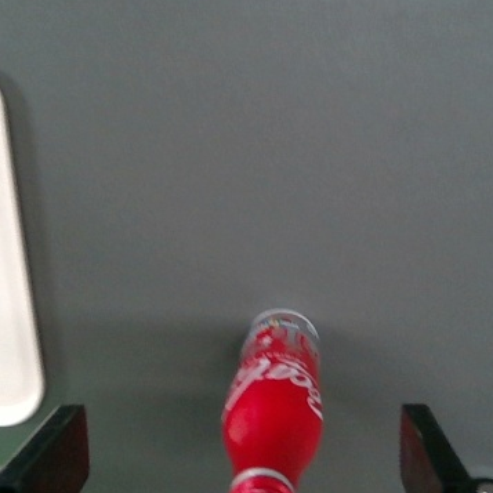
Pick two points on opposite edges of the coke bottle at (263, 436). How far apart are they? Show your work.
Actual size ≈ 4.6 cm
Edge pixels: (223, 436), (321, 436)
Apparent size = 321 - 223 = 98 px
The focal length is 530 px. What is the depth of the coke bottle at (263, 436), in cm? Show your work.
Depth = focal length × actual size / apparent size = 530 × 4.6 / 98 = 24.9 cm
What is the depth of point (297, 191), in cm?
35.9
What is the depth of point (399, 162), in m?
0.353
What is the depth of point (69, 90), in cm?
35.2
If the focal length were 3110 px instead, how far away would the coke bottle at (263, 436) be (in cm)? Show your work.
Depth = focal length × actual size / apparent size = 3110 × 4.6 / 98 = 146.0 cm
